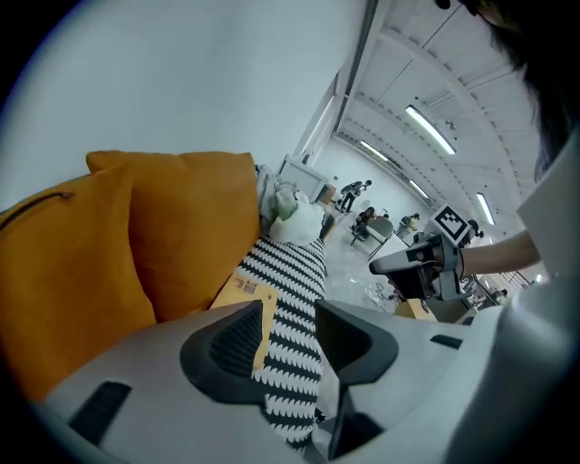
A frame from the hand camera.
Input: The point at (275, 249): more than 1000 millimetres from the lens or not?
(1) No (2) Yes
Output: (1) No
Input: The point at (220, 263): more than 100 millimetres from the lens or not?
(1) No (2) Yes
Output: (2) Yes
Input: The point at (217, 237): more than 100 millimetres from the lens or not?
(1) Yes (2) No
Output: (1) Yes
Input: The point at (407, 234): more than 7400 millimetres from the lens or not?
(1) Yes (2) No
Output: (2) No
